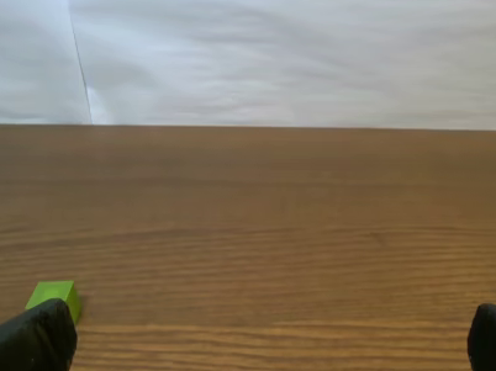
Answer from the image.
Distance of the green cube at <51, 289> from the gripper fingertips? Roughly 265 mm.
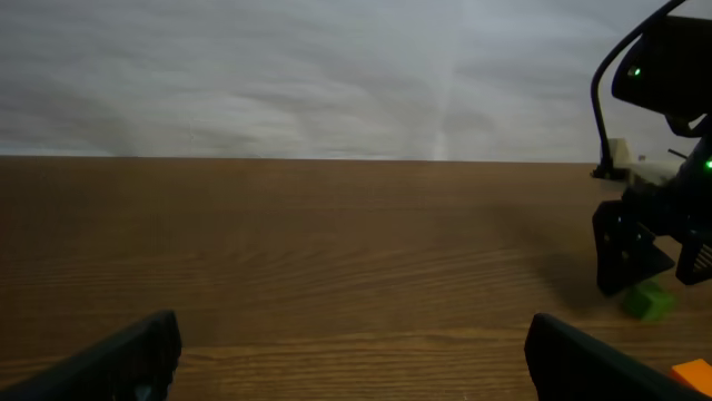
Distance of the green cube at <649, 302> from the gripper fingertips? Roughly 392 mm.
